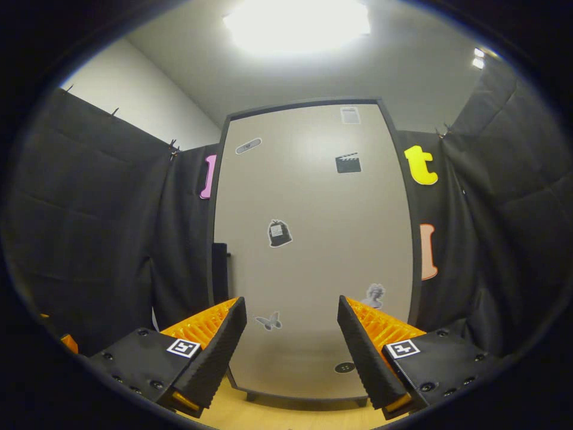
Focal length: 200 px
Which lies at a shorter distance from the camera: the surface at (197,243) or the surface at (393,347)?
the surface at (393,347)

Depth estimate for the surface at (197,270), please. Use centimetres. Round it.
about 77 centimeters

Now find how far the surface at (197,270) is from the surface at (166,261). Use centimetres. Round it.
about 18 centimeters

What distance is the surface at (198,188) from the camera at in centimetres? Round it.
about 80 centimeters

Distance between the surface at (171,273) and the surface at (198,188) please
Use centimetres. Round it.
about 48 centimeters

